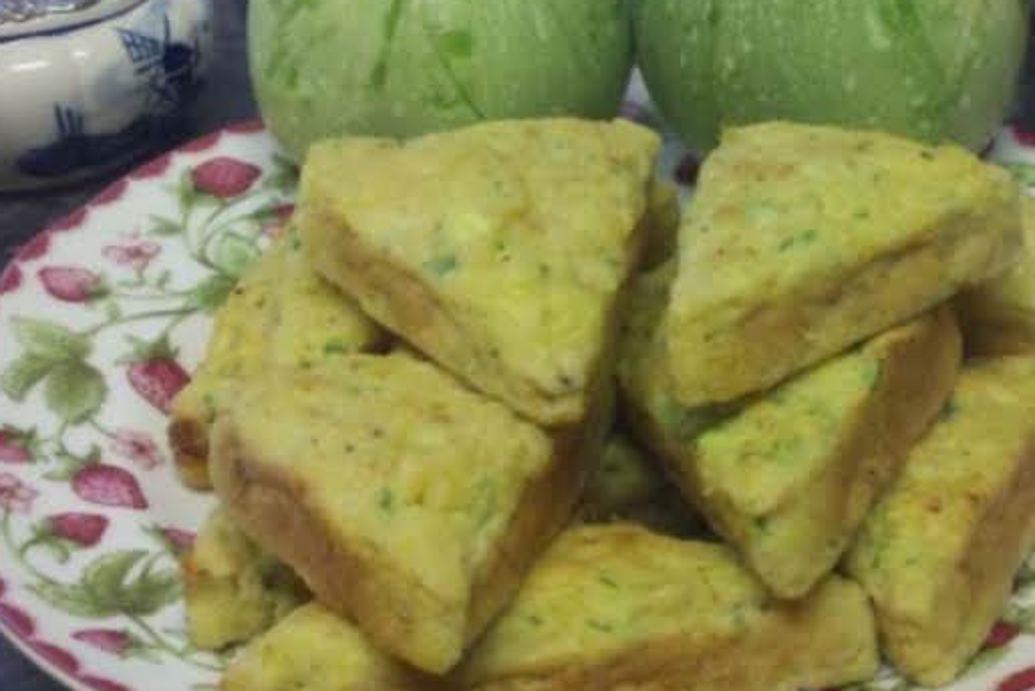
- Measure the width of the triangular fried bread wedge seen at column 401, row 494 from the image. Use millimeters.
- To grasp the triangular fried bread wedge seen at column 401, row 494, the gripper must open about 65mm.
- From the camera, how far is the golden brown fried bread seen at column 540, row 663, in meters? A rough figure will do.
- In camera coordinates, the golden brown fried bread seen at column 540, row 663 has a depth of 0.60m.
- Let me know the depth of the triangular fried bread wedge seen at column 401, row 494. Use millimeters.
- From the viewpoint of this photo, the triangular fried bread wedge seen at column 401, row 494 is 605mm away.
